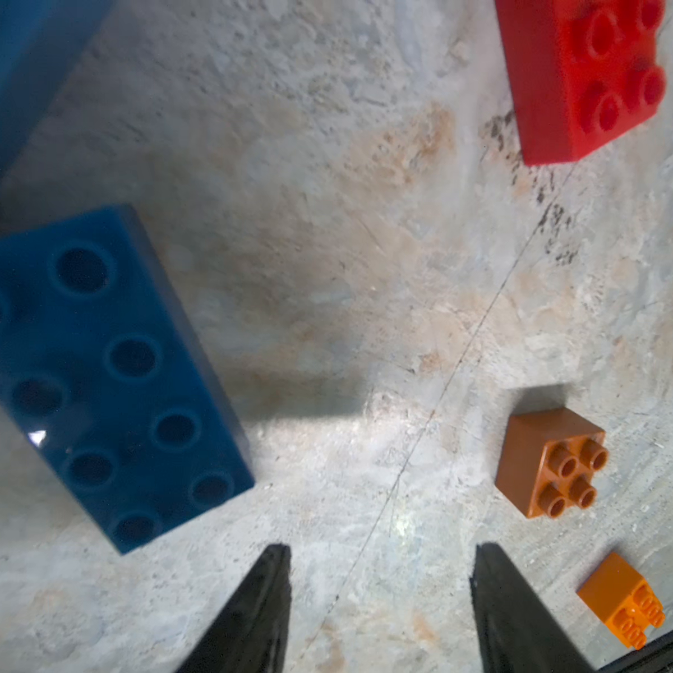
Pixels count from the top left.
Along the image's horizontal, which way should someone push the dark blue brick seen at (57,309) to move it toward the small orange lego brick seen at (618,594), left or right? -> Right.
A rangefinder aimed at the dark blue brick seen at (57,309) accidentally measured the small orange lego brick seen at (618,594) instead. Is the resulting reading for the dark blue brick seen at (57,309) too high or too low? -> Too high.
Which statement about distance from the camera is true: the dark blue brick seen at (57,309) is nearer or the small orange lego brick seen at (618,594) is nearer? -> The dark blue brick is nearer.
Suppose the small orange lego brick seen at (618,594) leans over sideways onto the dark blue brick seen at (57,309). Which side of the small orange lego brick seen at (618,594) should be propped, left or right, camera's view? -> Left.
